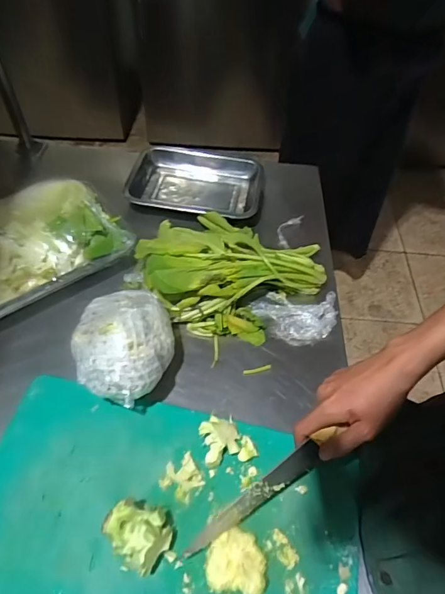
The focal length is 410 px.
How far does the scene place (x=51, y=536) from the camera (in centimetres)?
45.9

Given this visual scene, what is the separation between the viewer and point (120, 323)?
1.703 feet

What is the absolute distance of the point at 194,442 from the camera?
525 mm

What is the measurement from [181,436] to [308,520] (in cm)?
18.0

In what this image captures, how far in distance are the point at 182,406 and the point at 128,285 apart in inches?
8.20

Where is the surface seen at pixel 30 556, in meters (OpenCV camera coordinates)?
(-0.208, 0.281, 0.446)

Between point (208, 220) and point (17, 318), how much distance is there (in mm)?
354

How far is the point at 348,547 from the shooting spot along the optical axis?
1.528 feet

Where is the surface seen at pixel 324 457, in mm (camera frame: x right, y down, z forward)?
(112, 177, 455)

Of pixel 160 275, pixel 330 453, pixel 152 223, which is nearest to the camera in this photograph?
pixel 330 453

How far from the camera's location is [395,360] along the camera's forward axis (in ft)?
1.418

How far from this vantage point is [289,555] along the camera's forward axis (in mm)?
450

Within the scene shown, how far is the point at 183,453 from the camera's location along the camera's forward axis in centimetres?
51.6

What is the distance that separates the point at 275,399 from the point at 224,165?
498mm

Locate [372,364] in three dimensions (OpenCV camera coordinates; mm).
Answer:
(167, 74, 458)

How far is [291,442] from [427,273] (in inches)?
60.50

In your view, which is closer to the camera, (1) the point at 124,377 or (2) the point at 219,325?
(1) the point at 124,377

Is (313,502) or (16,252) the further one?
(16,252)

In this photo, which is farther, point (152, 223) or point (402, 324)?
point (402, 324)

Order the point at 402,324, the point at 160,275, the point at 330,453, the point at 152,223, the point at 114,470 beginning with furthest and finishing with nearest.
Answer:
the point at 402,324 → the point at 152,223 → the point at 160,275 → the point at 114,470 → the point at 330,453

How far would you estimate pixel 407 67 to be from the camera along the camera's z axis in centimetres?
113.7

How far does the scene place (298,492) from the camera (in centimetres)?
49.2

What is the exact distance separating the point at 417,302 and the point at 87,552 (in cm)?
161.3
